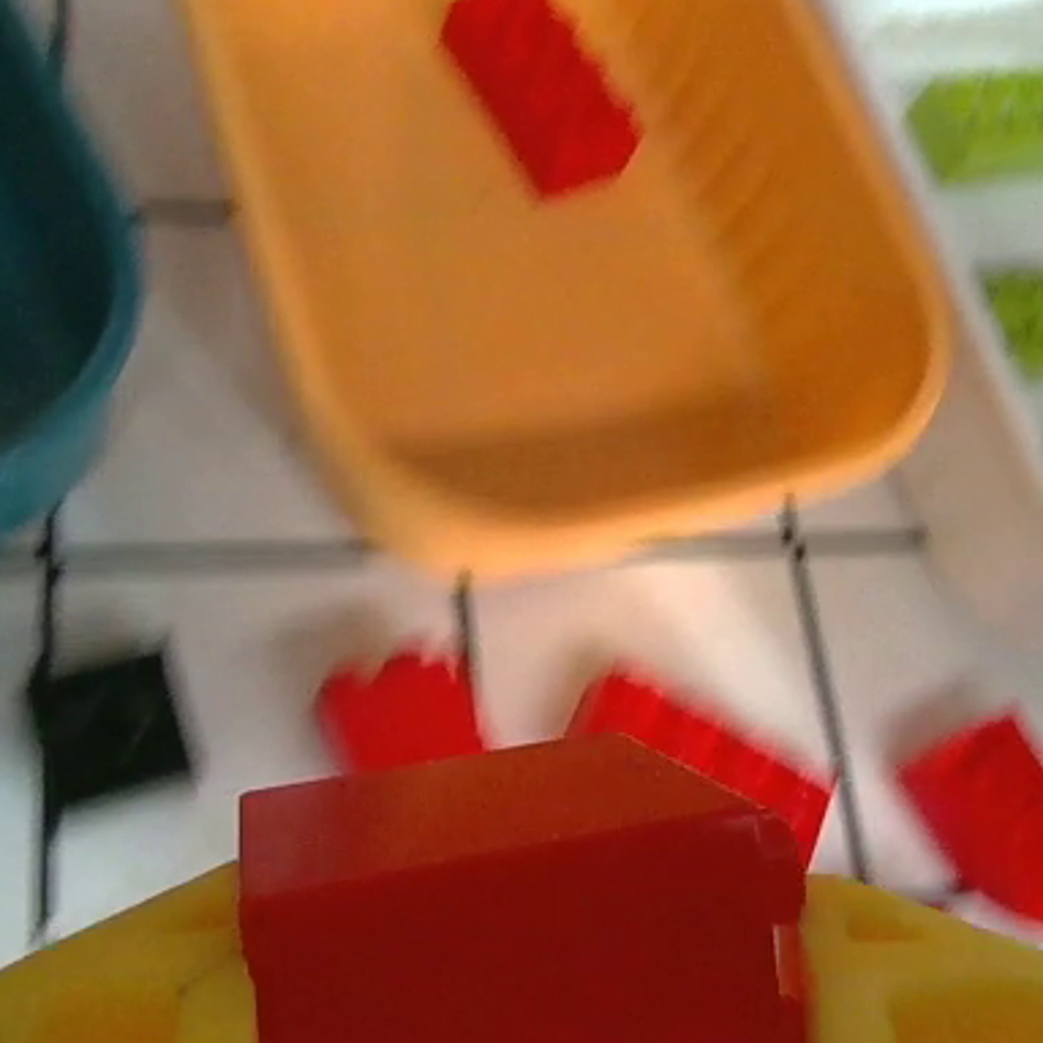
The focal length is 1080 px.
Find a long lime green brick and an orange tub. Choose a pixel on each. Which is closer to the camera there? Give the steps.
Long lime green brick: at (987, 126), depth ≈ 35.6 cm
Orange tub: at (671, 347), depth ≈ 31.6 cm
Comparison: 31.6 < 35.6
Answer: orange tub
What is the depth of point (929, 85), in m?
0.360
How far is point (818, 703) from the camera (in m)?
0.293
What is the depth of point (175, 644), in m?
0.255
